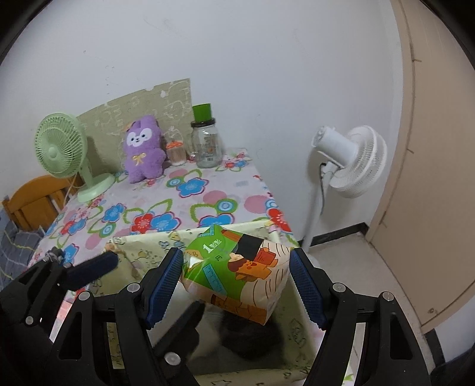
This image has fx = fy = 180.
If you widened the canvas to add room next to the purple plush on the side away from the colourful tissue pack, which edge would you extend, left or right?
left
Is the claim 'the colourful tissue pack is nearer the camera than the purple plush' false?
no
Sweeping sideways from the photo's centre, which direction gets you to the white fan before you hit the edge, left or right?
right
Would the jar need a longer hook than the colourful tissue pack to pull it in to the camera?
yes
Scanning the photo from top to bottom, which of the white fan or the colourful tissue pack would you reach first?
the white fan
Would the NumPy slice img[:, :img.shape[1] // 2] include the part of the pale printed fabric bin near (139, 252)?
yes
